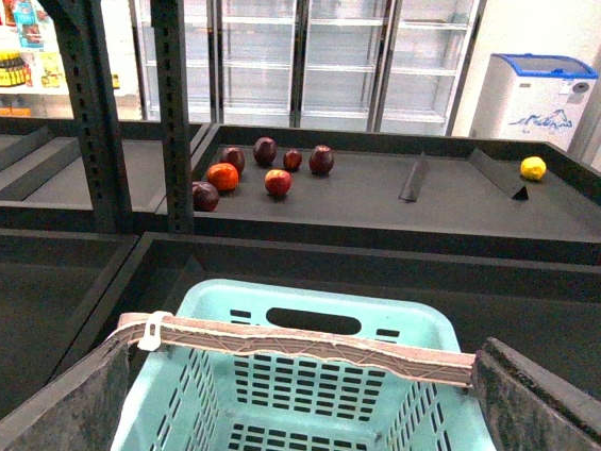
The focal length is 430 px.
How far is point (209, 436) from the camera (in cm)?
50.5
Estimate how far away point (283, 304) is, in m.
0.439
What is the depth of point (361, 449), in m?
0.524
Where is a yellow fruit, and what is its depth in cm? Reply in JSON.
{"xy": [533, 167], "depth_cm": 134.7}
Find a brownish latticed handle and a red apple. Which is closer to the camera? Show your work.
Brownish latticed handle: at (417, 364), depth ≈ 27.8 cm
Red apple: at (278, 180), depth ≈ 121.2 cm
Comparison: 27.8 < 121.2
Closer to the camera: brownish latticed handle
